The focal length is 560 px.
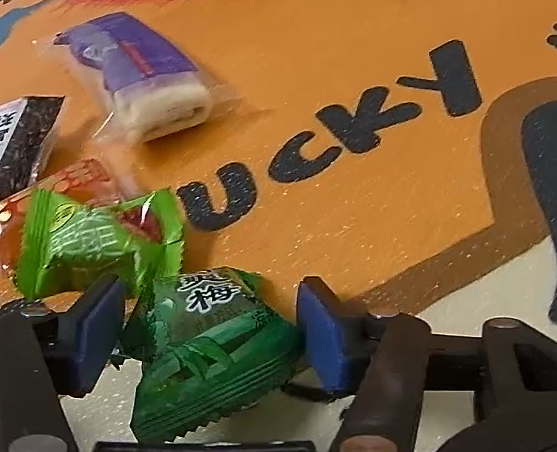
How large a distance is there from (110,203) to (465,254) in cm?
12.3

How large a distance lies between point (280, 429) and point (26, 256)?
0.10 metres

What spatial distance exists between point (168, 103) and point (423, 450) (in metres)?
0.17

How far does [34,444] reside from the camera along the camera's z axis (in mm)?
58

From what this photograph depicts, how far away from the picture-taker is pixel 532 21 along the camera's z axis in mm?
239

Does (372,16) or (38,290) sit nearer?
(38,290)

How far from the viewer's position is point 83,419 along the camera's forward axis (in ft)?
0.55

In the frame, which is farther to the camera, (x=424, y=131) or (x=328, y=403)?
(x=424, y=131)

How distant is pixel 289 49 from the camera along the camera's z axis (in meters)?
0.27

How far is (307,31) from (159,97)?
0.09 meters

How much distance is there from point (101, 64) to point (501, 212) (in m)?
0.18

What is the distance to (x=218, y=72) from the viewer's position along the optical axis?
10.64 inches

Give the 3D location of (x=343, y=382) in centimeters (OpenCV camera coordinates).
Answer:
(1.2, 2.9, 10.0)

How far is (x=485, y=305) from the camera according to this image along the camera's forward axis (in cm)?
16.2

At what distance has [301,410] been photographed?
0.16 m

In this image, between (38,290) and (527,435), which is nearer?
(527,435)

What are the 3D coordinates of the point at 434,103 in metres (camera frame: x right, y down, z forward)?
(0.064, -0.048, 0.220)

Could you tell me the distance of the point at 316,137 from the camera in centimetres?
22.5

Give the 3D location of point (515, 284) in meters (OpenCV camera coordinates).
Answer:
(0.074, 0.020, 0.164)

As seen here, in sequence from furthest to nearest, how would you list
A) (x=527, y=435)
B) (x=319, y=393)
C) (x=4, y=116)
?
1. (x=4, y=116)
2. (x=319, y=393)
3. (x=527, y=435)

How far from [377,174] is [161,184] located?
0.288ft

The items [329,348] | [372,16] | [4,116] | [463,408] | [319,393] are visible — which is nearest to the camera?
[329,348]

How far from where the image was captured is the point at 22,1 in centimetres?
42.2
